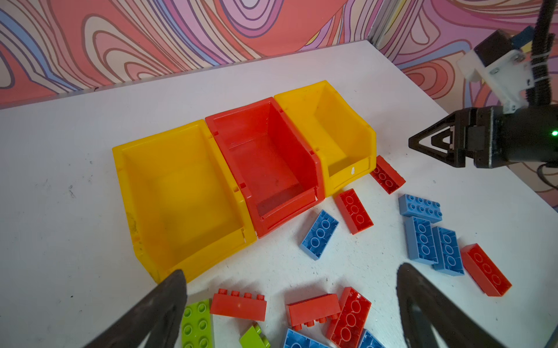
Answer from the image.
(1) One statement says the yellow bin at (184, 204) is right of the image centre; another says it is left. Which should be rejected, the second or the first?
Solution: the first
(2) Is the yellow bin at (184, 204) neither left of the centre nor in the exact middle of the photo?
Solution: no
